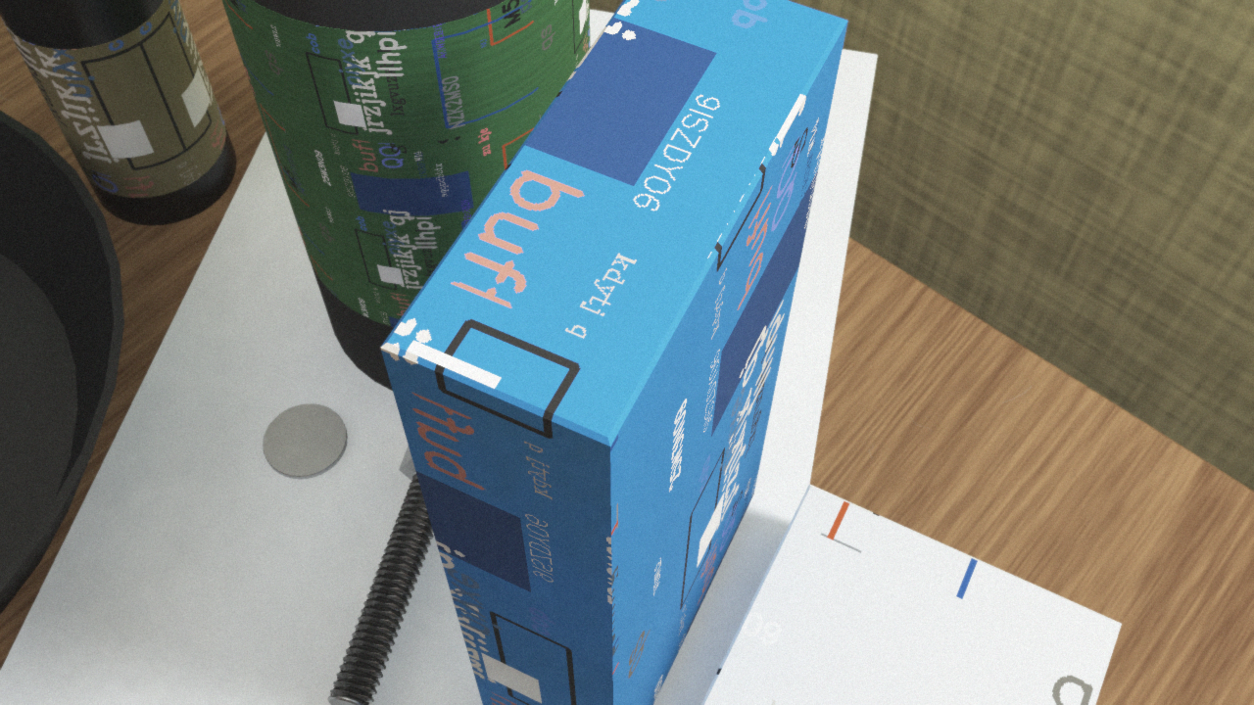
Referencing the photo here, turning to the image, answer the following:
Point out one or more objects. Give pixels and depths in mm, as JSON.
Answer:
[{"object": "coin", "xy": [305, 441], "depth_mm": 393}]

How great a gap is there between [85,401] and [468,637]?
0.540 ft

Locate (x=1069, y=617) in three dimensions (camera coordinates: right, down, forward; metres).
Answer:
(0.116, 0.069, 0.338)

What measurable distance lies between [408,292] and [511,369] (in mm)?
172

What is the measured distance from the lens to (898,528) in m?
0.351

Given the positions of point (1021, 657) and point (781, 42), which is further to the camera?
point (1021, 657)

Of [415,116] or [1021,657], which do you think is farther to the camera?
[1021,657]

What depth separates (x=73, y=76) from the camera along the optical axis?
1.255ft

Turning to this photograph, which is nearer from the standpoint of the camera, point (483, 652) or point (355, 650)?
point (483, 652)

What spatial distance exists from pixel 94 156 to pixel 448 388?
0.275m

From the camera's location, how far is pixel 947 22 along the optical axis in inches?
24.76

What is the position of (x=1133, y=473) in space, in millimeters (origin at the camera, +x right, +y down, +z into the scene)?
(154, 37, 393)

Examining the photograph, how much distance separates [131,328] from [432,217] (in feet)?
0.488

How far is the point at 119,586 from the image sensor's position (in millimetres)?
370

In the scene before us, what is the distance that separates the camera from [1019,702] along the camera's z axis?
12.82 inches

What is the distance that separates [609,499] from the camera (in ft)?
0.644

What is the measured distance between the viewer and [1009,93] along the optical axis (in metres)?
0.633

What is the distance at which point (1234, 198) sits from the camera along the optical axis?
58.4 centimetres
